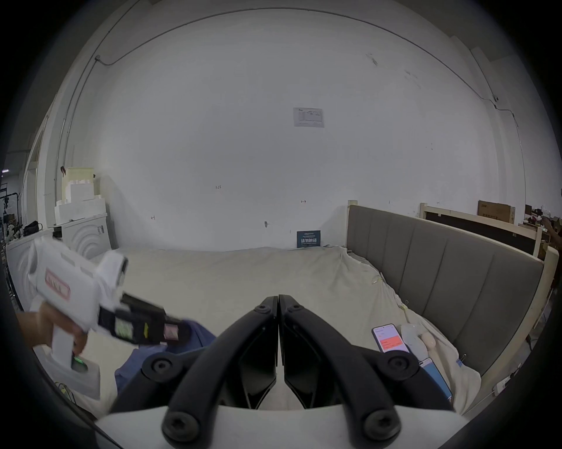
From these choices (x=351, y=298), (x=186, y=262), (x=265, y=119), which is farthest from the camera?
(x=265, y=119)

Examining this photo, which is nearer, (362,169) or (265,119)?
(265,119)

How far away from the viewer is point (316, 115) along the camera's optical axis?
100.4cm

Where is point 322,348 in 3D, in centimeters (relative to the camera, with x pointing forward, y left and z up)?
(5.3, -1.6, -4.9)

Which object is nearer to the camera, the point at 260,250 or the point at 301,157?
the point at 301,157

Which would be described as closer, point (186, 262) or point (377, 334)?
point (377, 334)

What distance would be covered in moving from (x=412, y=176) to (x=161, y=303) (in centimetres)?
184.1

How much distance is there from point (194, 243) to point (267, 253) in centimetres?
57.5

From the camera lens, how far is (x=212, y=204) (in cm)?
110.3

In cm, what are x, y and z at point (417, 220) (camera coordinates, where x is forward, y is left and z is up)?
(52.1, -54.2, 1.8)

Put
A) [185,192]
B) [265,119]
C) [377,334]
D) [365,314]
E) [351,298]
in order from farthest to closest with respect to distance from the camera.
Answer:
[185,192] > [265,119] > [351,298] > [365,314] > [377,334]

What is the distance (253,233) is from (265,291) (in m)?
0.569

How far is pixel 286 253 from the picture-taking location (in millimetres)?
1051

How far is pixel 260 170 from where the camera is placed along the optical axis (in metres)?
1.074

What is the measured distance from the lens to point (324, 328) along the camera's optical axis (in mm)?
66

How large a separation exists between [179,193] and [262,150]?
2.251ft

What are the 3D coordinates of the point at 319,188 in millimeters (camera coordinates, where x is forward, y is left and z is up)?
(1106, -262, 253)

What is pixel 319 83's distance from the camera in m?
0.944

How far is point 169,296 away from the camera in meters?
0.545

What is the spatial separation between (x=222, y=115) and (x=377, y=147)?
3.864 ft

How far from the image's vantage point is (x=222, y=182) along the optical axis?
1.078 m

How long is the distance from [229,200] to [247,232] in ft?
0.828

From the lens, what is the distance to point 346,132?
103.1 cm
